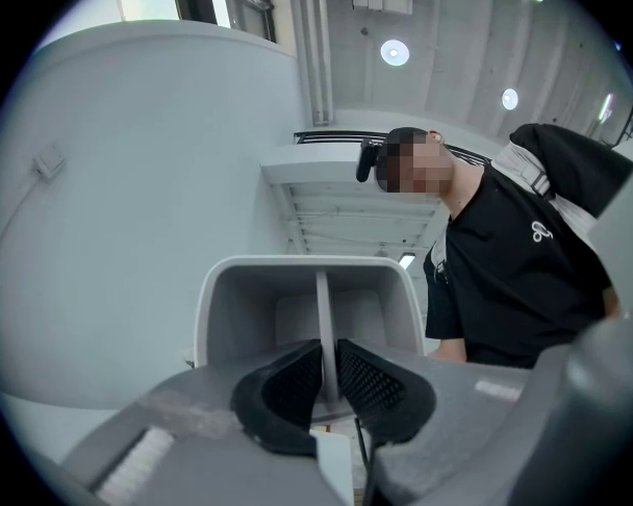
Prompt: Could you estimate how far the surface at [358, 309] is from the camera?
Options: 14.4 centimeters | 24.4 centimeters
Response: 14.4 centimeters

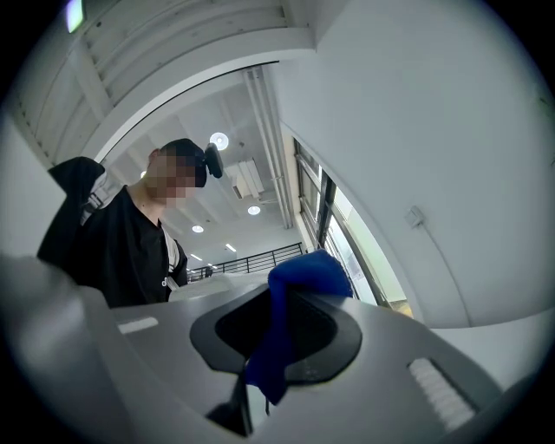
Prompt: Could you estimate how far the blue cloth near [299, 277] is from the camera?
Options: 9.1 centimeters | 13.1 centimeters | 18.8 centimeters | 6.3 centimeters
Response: 9.1 centimeters

